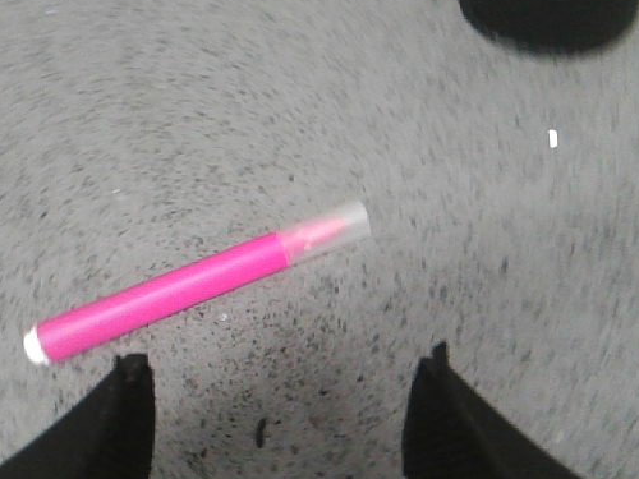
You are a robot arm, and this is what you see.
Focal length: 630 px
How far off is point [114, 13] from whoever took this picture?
30.6cm

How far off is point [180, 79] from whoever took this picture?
28.7cm

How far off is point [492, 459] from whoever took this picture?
8.2cm

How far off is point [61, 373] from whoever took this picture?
22.7cm

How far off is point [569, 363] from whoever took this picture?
22.8cm

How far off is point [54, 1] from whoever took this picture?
31.0cm

